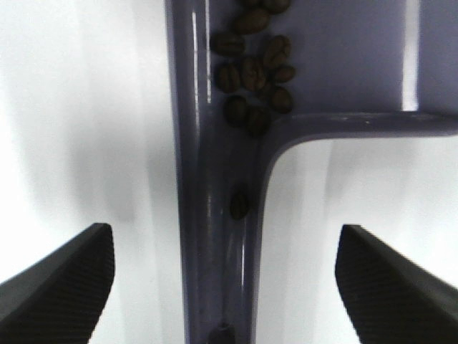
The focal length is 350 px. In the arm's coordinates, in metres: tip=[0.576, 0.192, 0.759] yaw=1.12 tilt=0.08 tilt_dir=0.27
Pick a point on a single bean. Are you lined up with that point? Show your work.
Single bean: at (240, 204)
Where the gripper would land: (220, 176)
Error right in the image ≈ 0.010 m
Error up in the image ≈ -0.014 m
Image right, in the arm's axes = (cos(yaw), sin(yaw)) = (cos(1.12), sin(1.12)) = (0.436, 0.900)
Image up, in the arm's axes = (-sin(yaw), cos(yaw)) = (-0.900, 0.436)
Move = error right × image right + error up × image up = 0.010 × (0.436, 0.900) + (-0.014) × (-0.900, 0.436) = (0.017, 0.003) m
New position = tip + move = (0.576, 0.192) + (0.017, 0.003) = (0.593, 0.195) m
Length of the move = √(0.017² + 0.003²) = 0.017 m
Lined up (within 0.02 m)? 0.017 < 0.02, so yes
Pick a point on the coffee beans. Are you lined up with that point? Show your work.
Coffee beans: at (255, 68)
Where the gripper would land: (220, 176)
Error right in the image ≈ 0.014 m
Error up in the image ≈ 0.051 m
Image right, in the arm's axes = (cos(yaw), sin(yaw)) = (cos(1.12), sin(1.12)) = (0.436, 0.900)
Image up, in the arm's axes = (-sin(yaw), cos(yaw)) = (-0.900, 0.436)
Move = error right × image right + error up × image up = 0.014 × (0.436, 0.900) + 0.051 × (-0.900, 0.436) = (-0.040, 0.035) m
New position = tip + move = (0.576, 0.192) + (-0.040, 0.035) = (0.536, 0.227) m
Length of the move = √((-0.040)² + 0.035²) = 0.053 m
Lined up (within 0.02 m)? 0.053 ≥ 0.02, so no
